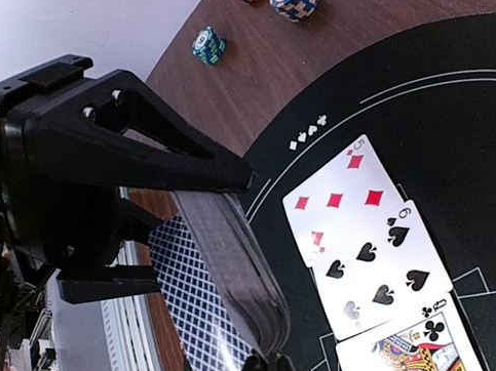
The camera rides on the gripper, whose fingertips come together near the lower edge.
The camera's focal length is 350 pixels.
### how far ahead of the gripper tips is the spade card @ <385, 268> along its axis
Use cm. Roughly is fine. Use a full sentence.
The spade card @ <385, 268> lies ahead of the gripper tips, along the gripper axis, by 10 cm.

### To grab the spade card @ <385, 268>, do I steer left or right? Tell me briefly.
The spade card @ <385, 268> lies to the gripper's right.

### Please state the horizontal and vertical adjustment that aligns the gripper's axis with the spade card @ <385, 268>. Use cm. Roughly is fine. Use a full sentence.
It's 7 cm to the right and 4 cm down in the gripper's frame.

